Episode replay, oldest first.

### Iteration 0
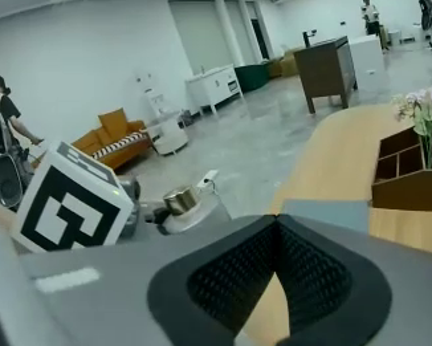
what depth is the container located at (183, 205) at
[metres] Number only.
0.19
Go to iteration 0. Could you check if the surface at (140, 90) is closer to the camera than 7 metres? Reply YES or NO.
YES

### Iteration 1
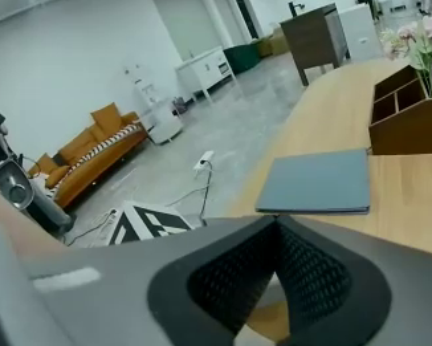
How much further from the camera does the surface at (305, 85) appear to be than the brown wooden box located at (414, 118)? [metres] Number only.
1.62
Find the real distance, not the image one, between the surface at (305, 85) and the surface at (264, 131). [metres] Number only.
0.85
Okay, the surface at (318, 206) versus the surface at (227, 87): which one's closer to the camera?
surface at (318, 206)
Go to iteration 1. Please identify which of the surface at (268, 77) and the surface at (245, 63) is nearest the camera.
surface at (268, 77)
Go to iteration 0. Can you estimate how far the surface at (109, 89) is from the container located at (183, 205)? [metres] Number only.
3.49
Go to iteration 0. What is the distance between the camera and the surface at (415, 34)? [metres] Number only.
2.30
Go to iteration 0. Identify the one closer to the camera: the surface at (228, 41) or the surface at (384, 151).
surface at (384, 151)
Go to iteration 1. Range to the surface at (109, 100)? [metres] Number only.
3.00
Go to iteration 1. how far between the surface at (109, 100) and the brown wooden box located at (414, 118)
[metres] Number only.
3.59
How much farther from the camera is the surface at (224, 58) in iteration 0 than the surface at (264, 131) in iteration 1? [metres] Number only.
2.56
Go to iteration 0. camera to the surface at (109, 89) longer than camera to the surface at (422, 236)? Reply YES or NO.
YES
